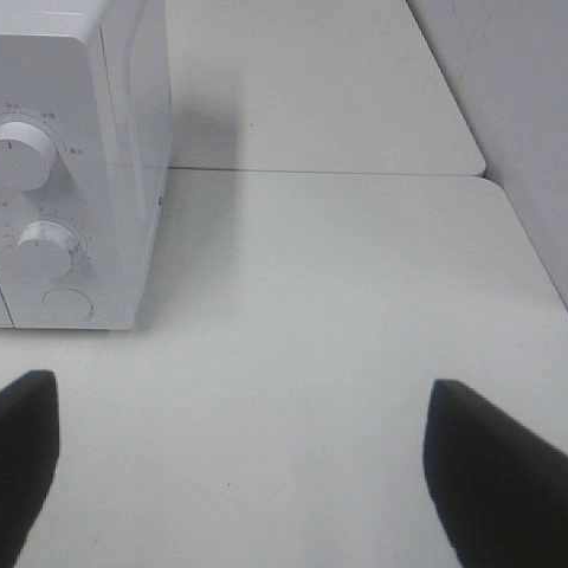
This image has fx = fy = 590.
How far apart sideways are the gripper tips and the round button at pixel (x=20, y=154), and in what direction (cm)?
Answer: 12.4 to the left
How far apart sideways are the gripper tips and the microwave at pixel (x=20, y=113), and in what direction (cm)?
Answer: 12.3 to the left
tcp to the microwave at pixel (x=20, y=113) along the approach axis, how far
Give it in cm.
Answer: 24.4
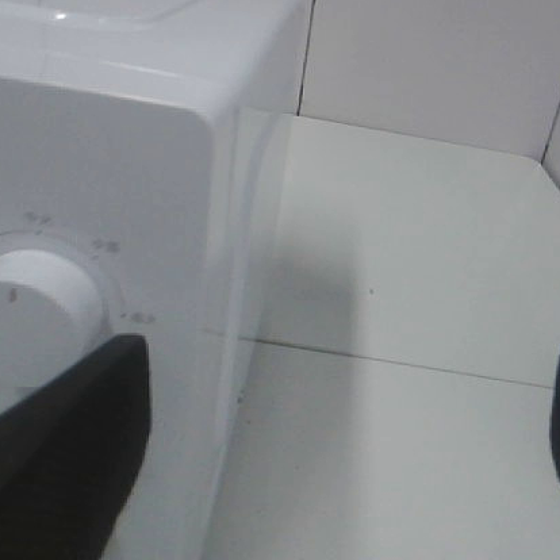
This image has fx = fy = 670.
How far apart sideways are the gripper tips and the round button at pixel (x=29, y=315), and in what direction (cm)?
Answer: 9.0 to the left
tcp to the round button at pixel (x=29, y=315) along the approach axis, how far
Give it in cm.
Answer: 6.7
